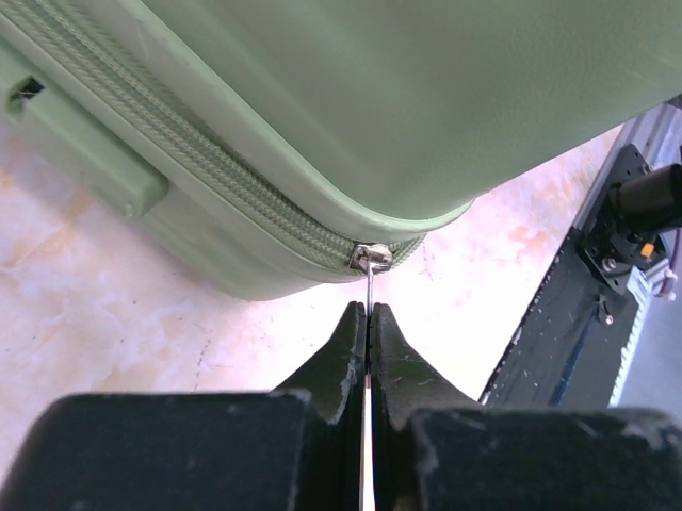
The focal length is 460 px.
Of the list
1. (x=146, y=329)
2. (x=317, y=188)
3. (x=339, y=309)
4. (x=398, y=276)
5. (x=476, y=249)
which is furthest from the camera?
(x=476, y=249)

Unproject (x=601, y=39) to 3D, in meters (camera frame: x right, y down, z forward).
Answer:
(0.039, -0.032, 0.066)

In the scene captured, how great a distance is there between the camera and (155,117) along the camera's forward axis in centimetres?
12.0

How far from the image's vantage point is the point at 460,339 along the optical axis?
1.049 feet

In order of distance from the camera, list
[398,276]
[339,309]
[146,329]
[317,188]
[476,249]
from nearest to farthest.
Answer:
[317,188], [146,329], [339,309], [398,276], [476,249]

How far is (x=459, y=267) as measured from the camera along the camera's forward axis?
33.5 cm

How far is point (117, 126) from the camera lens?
0.420 feet

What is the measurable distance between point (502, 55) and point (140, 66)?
8.6cm

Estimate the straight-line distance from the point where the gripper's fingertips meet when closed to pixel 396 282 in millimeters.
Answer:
157

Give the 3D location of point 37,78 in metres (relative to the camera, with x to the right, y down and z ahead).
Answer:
(-0.084, -0.049, 0.132)

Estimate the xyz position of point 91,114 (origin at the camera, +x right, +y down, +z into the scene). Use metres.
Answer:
(-0.072, -0.041, 0.136)

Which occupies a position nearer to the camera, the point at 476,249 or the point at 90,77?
the point at 90,77

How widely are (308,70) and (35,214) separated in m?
0.17

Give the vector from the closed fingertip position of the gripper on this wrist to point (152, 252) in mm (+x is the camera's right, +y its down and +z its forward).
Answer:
(-101, -21, 83)

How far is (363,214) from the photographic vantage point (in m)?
0.12

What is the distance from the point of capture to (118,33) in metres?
0.11

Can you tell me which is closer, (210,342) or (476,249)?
(210,342)

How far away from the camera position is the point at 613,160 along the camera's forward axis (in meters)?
0.49

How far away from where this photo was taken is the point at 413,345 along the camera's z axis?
0.979 ft

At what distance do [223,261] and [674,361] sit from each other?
0.49 m

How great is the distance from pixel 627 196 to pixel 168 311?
0.43 meters

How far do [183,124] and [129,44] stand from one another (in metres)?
0.02

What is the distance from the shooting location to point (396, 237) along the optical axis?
0.13 metres

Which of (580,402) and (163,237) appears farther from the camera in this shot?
(580,402)

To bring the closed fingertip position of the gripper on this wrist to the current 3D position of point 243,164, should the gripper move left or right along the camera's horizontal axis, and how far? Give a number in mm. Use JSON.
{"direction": "left", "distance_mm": 35}

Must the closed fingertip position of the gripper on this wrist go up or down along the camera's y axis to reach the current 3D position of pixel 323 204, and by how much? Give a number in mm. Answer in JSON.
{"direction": "up", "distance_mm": 33}

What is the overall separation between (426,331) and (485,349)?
5.6 cm
